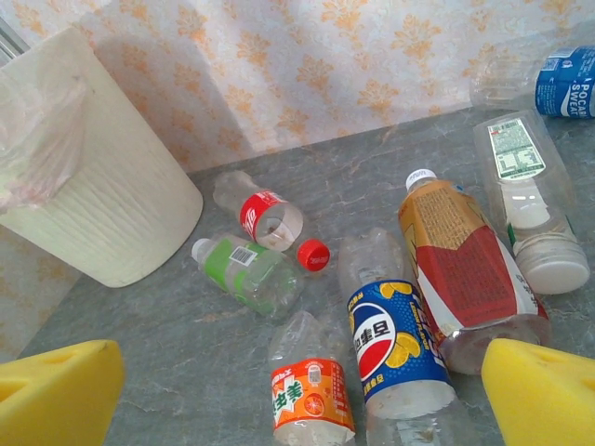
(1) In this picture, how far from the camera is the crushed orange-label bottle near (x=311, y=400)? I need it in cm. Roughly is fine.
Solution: 24 cm
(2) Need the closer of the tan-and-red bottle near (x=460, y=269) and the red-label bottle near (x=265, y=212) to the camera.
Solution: the tan-and-red bottle
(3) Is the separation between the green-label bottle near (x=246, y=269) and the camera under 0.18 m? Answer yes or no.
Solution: no
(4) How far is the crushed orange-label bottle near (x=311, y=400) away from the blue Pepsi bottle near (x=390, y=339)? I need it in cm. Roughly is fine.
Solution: 7 cm
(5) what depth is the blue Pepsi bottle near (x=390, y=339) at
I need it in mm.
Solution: 235 mm
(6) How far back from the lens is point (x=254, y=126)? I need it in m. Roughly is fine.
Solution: 0.62 m
